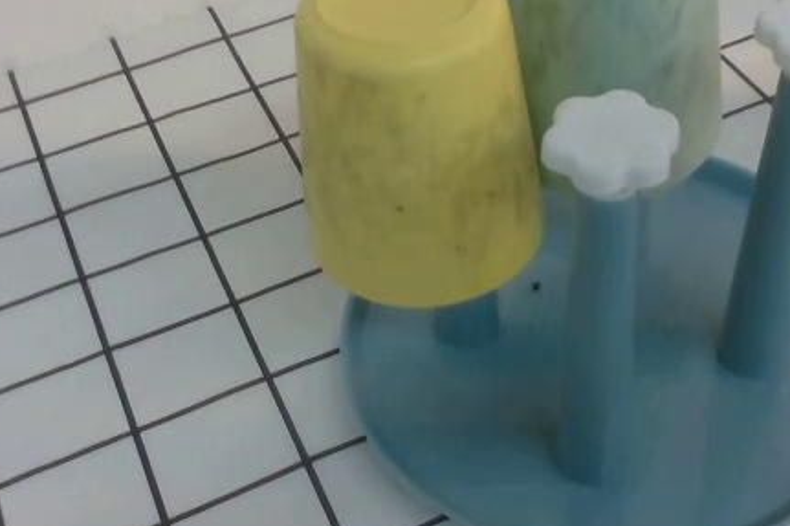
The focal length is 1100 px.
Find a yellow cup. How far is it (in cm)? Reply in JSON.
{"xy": [418, 147], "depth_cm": 30.4}
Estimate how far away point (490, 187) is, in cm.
32.2
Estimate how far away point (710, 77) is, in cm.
35.4
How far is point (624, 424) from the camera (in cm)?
35.1
